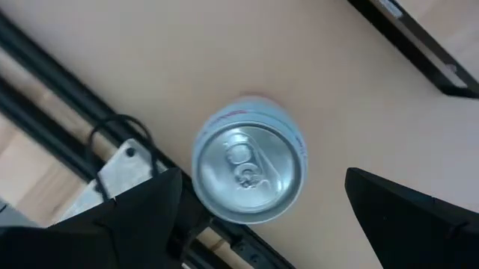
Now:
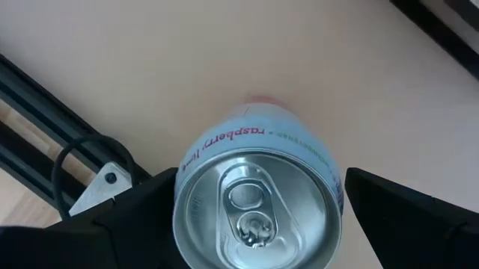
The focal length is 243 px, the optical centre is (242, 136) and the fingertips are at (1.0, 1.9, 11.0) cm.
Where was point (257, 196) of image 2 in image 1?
[248, 153]
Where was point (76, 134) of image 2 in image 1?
[103, 113]
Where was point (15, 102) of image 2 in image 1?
[51, 84]
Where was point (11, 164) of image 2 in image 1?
[44, 138]
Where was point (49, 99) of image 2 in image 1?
[78, 82]
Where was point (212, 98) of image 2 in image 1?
[215, 90]
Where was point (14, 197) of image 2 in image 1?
[41, 170]
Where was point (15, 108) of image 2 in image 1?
[50, 88]
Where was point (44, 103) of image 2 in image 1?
[76, 86]
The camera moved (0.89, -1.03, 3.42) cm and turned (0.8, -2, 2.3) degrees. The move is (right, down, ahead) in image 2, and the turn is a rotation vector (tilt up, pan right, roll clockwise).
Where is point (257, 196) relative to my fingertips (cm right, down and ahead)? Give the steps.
Match in image 1: (248, 153)
Lens distortion: small
Without the rotation = (248, 153) rotated by (-0.8, 2, -2.3) degrees = (257, 156)
Shift in y = 156 - 196 = -40 px
Pixels from centre = 156 - 136 = 20 px
Depth = (focal length * move down - pixels from centre * move ahead) / shift = (243 * (-1.03) - 20 * 3.42) / (-40) = (-250.29 - 68.4) / (-40) = -318.69 / (-40) = 8.0 cm
Right of the camera = (x - centre x) * depth / focal length = (257 - 242) * 8.0 / 243 = 0.5 cm
Down from the camera = (y - centre y) * depth / focal length = (196 - 136) * 8.0 / 243 = 2.0 cm
From the fingertips = (right, down, depth) - fingertips = (0.5, 2.0, 8.0) - (1.0, 1.9, 11.0) = (-0.5, 0.1, -3.0) cm
Would the fingertips close on that exact spot? maybe
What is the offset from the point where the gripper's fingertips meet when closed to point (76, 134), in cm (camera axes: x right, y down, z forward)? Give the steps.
Match in image 1: (103, 113)
Lens distortion: small
Without the rotation = (103, 113) rotated by (-0.8, 2, -2.3) degrees = (113, 122)
Shift in x = 113 - 76 = 37 px
Pixels from centre = 113 - 242 = -129 px
Depth = (focal length * move right - pixels from centre * move ahead) / shift = (243 * 0.89 - (-129) * 3.42) / 37 = (216.27 - (-441.18)) / 37 = 657.45 / 37 = 17.8 cm
Right of the camera ≈ -12.3 cm
Down from the camera ≈ -0.2 cm
From the fingertips = (right, down, depth) - fingertips = (-12.3, -0.2, 17.8) - (1.0, 1.9, 11.0) = (-13.3, -2.1, 6.8) cm
Would the fingertips close on that exact spot? no
